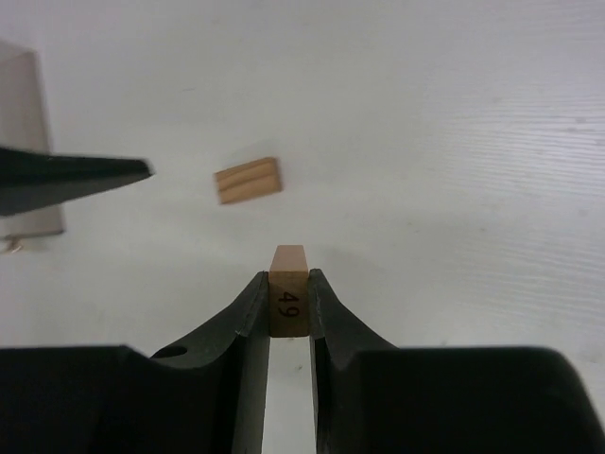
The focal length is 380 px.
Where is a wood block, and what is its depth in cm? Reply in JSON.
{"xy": [250, 180], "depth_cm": 32.3}
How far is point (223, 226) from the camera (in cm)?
35.2
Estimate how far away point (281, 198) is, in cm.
32.5
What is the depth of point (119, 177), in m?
0.147
